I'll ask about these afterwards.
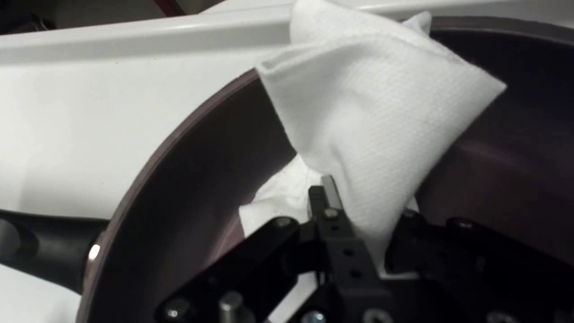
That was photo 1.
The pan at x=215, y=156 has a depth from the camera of 199 millimeters.
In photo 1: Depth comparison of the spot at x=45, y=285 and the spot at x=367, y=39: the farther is the spot at x=45, y=285.
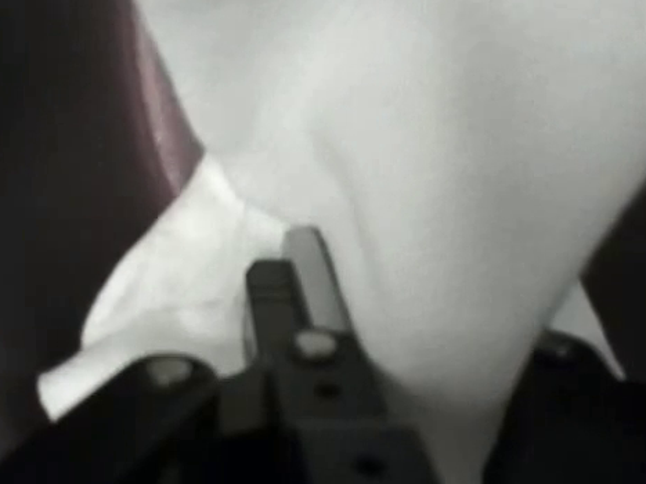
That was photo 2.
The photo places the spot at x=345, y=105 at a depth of 147 millimeters.
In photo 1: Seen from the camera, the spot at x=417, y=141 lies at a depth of 127 millimeters.
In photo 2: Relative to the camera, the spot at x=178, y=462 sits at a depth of 111 millimeters.
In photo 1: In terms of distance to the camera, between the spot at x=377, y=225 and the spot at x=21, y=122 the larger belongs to the spot at x=21, y=122.
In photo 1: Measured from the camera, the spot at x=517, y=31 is 131 millimeters away.
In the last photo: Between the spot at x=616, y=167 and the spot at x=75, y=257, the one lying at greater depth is the spot at x=75, y=257.
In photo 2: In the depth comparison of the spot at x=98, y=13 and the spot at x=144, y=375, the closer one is the spot at x=144, y=375.
